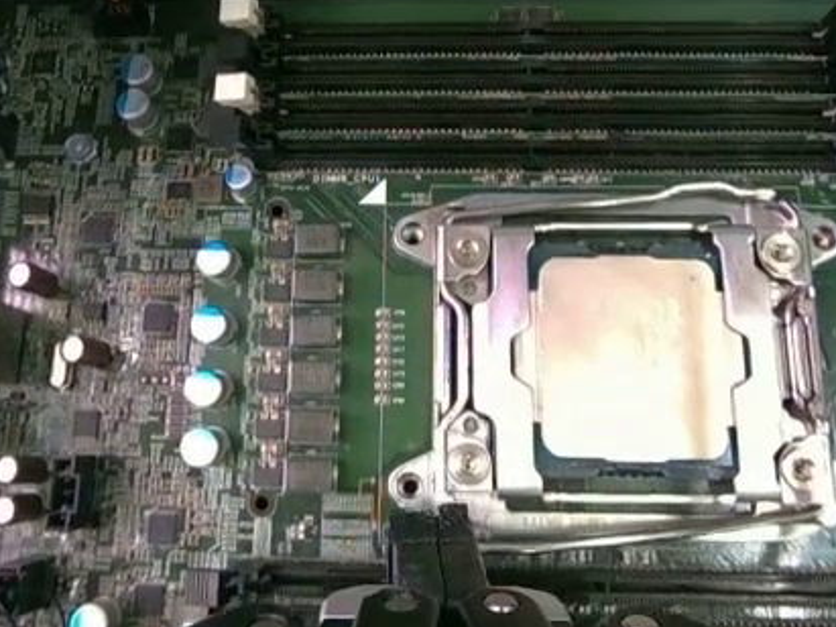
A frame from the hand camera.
How wide does the hand have to open to take the pale silver-grey square cpu at pixel 627,353 in centimetres?
Answer:
4.5 cm
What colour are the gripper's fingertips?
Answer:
Black
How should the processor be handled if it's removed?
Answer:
Release the retention levers first, then lift it straight up by its edges without touching the contacts underneath.
What's the depth of the pale silver-grey square cpu at pixel 627,353 in this frame in centimetres?
Answer:
17.2 cm
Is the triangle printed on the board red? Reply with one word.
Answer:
White
